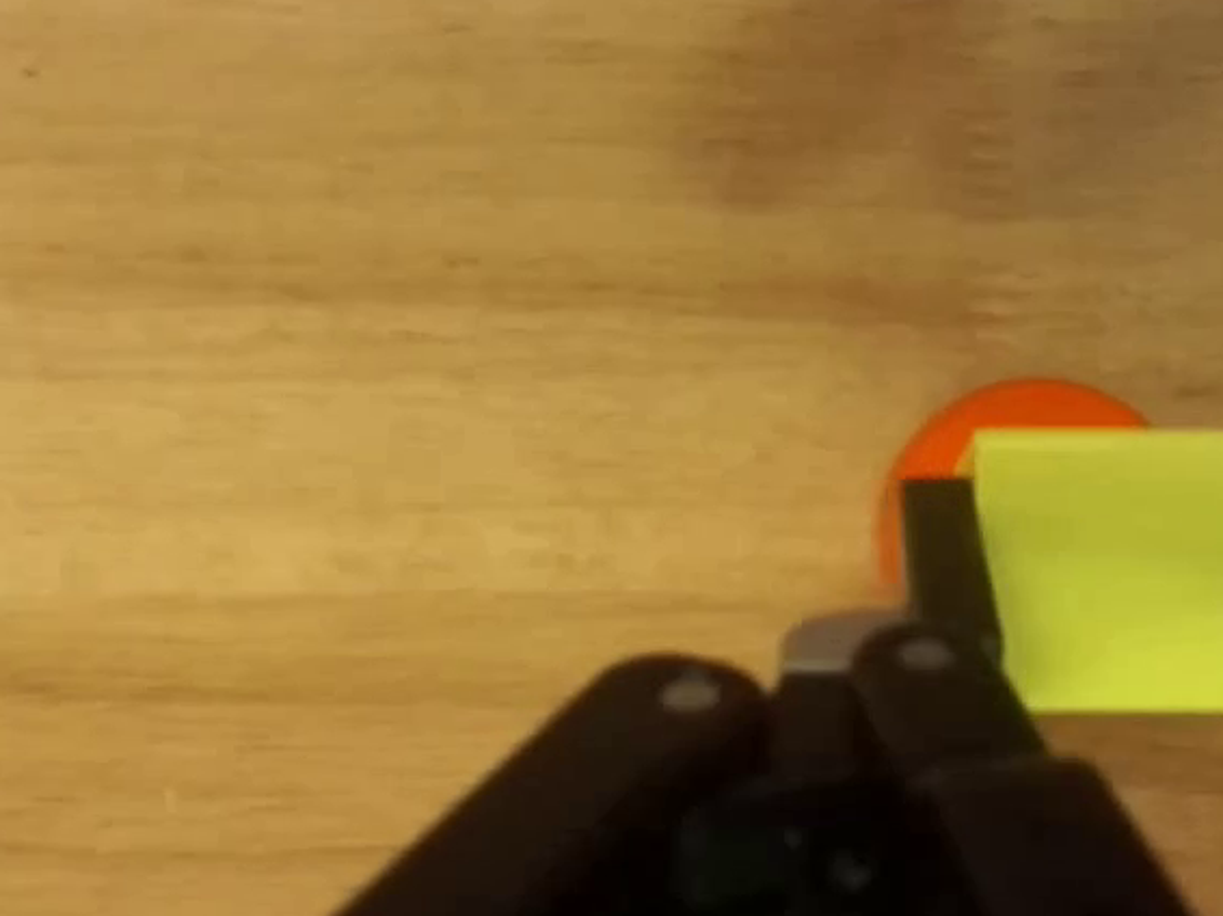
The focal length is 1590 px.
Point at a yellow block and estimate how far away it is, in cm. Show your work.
Position in the image: (1148, 526)
Opposite edges: (1143, 430), (1143, 711)
Apparent span = 711 - 430 = 281 px
Actual span ≈ 2.8 cm
Depth = focal length * actual span / apparent span = 1590 * 2.8 / 281 = 15.8 cm
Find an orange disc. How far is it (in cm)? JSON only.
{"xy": [1033, 400], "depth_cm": 18.9}
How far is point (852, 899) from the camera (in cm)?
12.1
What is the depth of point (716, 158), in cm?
19.6
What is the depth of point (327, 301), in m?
0.195
